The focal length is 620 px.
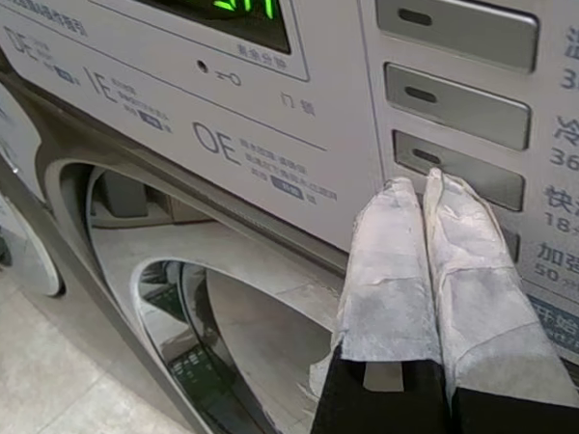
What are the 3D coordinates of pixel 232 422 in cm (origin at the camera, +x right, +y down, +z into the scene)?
(-5.3, 19.5, 60.1)

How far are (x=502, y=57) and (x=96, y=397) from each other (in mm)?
1245

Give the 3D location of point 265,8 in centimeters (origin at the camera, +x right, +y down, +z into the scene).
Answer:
(-0.4, -4.1, 12.4)

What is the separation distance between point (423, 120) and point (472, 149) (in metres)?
0.011

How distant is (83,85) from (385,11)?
0.435 feet

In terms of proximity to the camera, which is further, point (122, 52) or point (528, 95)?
point (122, 52)

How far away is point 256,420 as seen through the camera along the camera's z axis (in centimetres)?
60.6

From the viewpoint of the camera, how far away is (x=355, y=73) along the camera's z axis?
0.388 feet

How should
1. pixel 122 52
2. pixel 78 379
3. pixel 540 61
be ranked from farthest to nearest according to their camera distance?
1. pixel 78 379
2. pixel 122 52
3. pixel 540 61

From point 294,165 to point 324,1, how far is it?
0.049 m

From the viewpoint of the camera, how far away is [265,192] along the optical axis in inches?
6.86

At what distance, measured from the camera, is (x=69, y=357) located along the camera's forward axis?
1300 mm

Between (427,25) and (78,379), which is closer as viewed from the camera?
(427,25)

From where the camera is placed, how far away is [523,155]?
10.3 cm

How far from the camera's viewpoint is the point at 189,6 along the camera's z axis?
0.140 metres

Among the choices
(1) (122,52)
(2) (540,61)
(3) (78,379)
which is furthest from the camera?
(3) (78,379)

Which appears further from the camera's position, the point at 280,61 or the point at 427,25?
the point at 280,61

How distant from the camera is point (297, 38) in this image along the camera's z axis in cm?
12.3

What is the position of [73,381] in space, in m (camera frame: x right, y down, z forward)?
(-0.412, 0.317, 1.258)

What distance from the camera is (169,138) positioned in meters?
0.192

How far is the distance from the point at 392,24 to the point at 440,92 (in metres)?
0.015

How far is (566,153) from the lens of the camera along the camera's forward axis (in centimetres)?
9.8

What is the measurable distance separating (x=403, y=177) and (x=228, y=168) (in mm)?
65
